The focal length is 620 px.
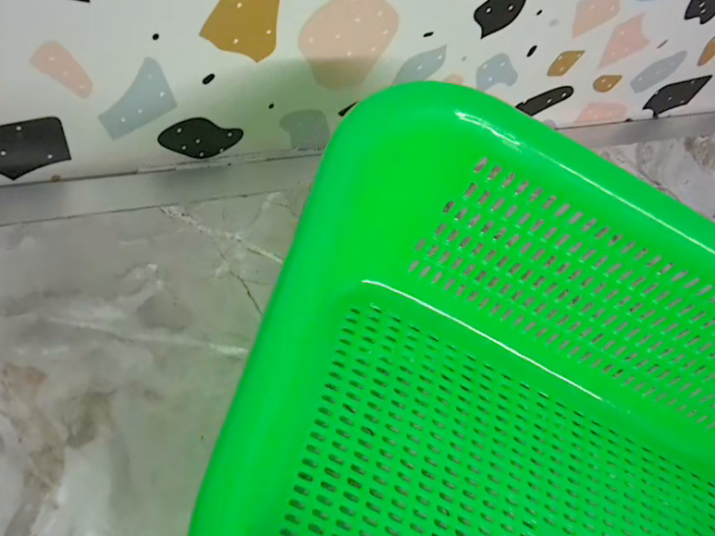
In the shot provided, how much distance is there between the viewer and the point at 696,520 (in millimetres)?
361

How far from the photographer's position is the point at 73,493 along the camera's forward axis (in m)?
0.228

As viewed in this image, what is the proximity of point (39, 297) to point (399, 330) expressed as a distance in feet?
0.583

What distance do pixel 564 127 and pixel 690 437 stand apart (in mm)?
223

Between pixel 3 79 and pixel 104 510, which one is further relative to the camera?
pixel 3 79

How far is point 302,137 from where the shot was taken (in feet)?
1.215

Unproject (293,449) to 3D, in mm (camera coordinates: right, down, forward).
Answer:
(-30, 78, 274)

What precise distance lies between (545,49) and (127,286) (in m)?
0.280

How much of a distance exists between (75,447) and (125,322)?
0.196 ft

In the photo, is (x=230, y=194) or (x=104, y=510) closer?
(x=104, y=510)

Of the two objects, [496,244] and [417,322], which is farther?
[417,322]

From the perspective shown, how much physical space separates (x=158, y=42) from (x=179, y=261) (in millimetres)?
90

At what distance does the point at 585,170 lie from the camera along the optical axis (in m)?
0.295

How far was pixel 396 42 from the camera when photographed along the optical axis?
1.154 ft

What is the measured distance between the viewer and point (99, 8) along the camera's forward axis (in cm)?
25.1

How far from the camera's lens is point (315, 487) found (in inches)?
10.53

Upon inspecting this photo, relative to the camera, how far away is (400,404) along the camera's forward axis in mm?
310

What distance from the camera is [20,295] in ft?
0.845

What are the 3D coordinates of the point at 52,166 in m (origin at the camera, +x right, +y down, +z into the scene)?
(-0.151, -0.046, 0.298)

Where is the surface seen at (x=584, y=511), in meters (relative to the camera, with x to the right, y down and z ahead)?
(0.115, 0.120, 0.330)

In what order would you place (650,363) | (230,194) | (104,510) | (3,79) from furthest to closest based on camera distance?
(650,363) → (230,194) → (3,79) → (104,510)

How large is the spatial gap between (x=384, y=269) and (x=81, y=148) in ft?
0.529

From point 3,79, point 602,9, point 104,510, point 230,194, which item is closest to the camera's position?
point 104,510
